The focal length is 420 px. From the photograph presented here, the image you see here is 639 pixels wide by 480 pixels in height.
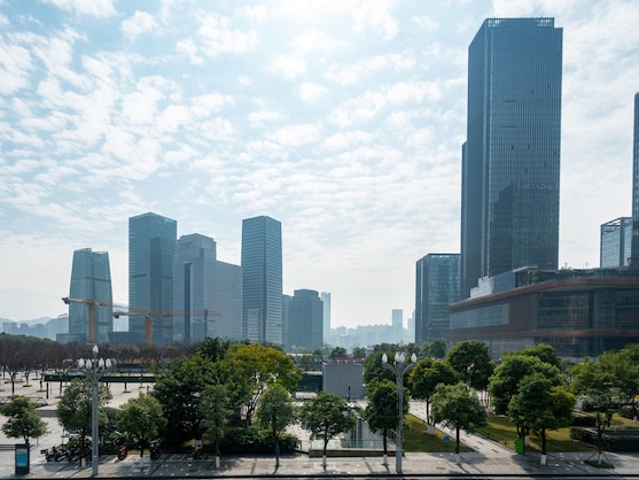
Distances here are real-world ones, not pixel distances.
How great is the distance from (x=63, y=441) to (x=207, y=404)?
58.0 feet

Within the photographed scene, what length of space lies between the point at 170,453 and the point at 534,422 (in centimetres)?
2845

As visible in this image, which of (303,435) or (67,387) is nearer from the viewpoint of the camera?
(67,387)

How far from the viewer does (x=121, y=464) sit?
30.6 m

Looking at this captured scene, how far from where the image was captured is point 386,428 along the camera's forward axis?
1263 inches

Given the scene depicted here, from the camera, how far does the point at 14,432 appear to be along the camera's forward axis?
30.6 meters

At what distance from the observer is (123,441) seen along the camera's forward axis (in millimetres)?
33593

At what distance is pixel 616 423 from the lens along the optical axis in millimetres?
43626

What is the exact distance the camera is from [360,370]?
235ft

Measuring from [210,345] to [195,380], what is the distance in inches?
619

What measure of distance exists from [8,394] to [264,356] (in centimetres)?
5273

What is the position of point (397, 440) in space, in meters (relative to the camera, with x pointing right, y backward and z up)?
(5.59, -30.18, -14.52)

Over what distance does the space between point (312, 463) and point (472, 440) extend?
16522mm

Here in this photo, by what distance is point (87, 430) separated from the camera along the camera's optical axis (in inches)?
1264

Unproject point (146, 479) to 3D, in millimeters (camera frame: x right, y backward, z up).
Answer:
(-11732, -27655, -16233)

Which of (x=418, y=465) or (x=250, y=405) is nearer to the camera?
(x=418, y=465)

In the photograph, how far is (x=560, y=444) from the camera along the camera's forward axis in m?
37.0

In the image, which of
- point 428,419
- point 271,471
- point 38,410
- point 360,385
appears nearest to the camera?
point 271,471

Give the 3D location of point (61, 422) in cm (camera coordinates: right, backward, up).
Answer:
(-2017, -3171, -1427)

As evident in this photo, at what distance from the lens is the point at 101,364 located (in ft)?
95.6

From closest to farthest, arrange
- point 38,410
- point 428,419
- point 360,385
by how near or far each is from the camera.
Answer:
1. point 428,419
2. point 38,410
3. point 360,385

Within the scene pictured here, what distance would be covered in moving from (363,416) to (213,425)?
11691 mm

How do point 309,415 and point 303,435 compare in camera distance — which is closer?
point 309,415
